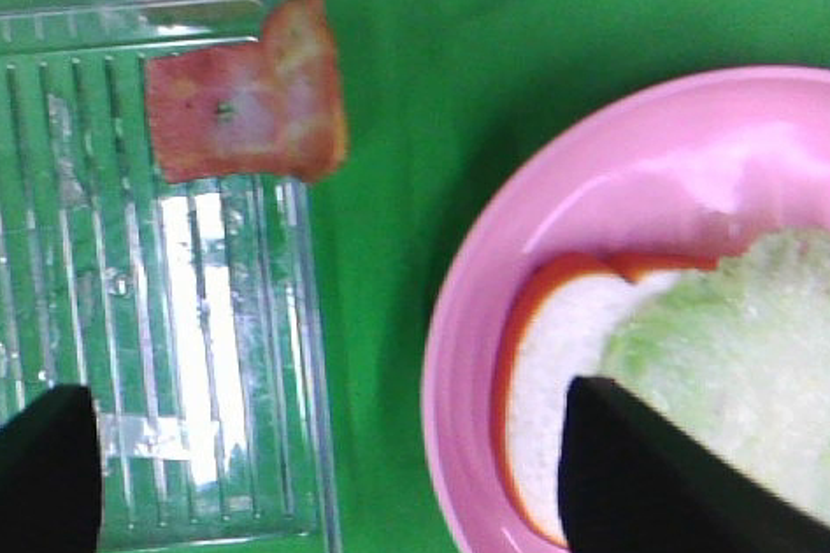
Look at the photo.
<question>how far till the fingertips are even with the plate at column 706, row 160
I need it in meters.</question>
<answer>approx. 0.170 m</answer>
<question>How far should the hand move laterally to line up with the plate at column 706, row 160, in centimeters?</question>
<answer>right 12.7 cm</answer>
